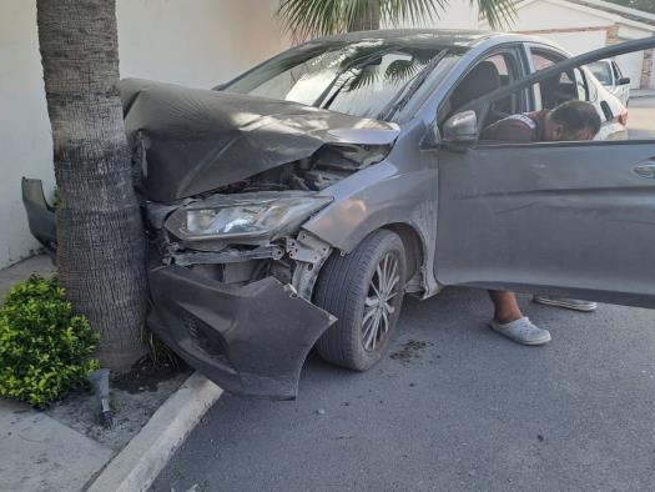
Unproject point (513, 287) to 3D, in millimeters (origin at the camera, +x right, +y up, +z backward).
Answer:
(1040, -234, -3611)

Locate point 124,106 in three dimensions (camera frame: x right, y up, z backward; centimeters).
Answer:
(-116, 79, -360)

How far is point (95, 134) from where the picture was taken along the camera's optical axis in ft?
9.44

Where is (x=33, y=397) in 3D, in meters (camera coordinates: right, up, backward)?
(-1.29, -0.67, -2.75)

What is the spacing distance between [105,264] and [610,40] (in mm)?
26045

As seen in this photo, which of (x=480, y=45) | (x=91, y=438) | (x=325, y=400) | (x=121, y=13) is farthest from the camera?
(x=121, y=13)

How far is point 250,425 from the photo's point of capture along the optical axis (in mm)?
3014

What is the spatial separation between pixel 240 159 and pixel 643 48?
2.13 m

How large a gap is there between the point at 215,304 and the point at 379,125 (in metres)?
1.33

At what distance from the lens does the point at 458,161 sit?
3574 millimetres

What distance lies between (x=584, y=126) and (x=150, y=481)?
287cm

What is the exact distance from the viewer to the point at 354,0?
22.8 ft

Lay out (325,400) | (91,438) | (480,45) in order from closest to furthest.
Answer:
(91,438)
(325,400)
(480,45)

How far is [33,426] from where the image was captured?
2.71 meters

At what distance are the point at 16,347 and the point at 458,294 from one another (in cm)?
301

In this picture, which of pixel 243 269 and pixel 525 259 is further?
pixel 525 259

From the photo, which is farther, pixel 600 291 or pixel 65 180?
pixel 600 291

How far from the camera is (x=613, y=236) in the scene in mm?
3379

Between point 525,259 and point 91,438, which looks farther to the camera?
point 525,259

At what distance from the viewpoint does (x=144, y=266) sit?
314cm

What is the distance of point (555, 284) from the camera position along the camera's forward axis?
3526 mm

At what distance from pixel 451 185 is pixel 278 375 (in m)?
1.53

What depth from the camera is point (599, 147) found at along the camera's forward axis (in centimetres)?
338
